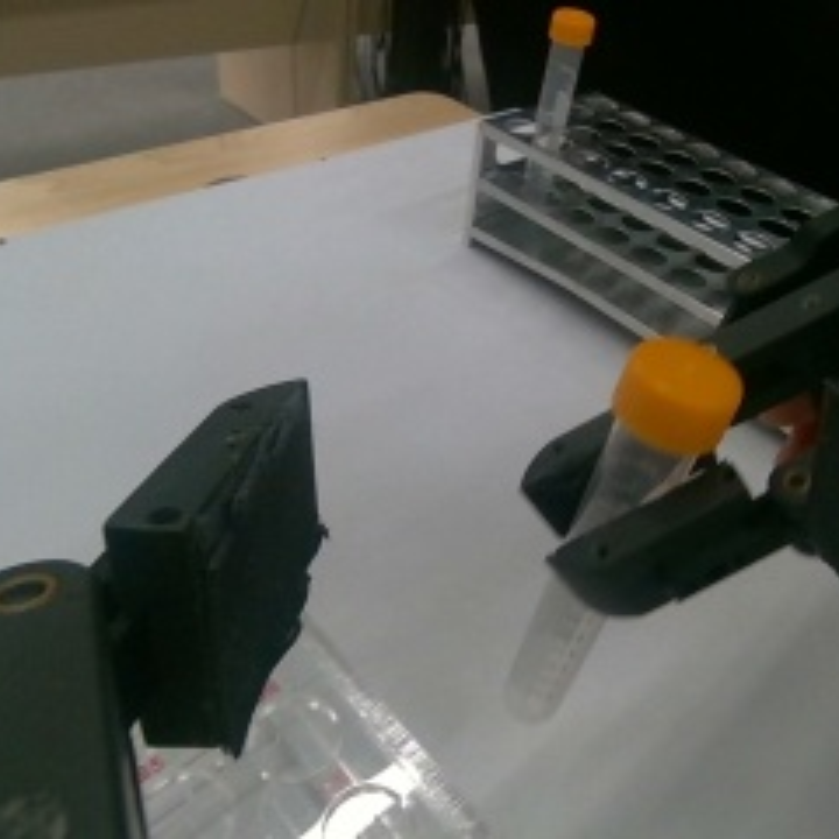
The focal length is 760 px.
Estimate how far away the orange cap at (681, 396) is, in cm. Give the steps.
True span ≈ 2.0 cm
Opposite edges: (624, 368), (727, 419)
Apparent span = sqrt((727 - 624)^2 + (419 - 368)^2) = 115 px
Distance from the camera = focal length * true span / apparent span = 760 * 2.0 / 115 = 13.2 cm
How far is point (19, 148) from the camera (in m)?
1.850
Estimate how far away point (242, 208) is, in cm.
43.9
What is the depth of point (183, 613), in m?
0.070
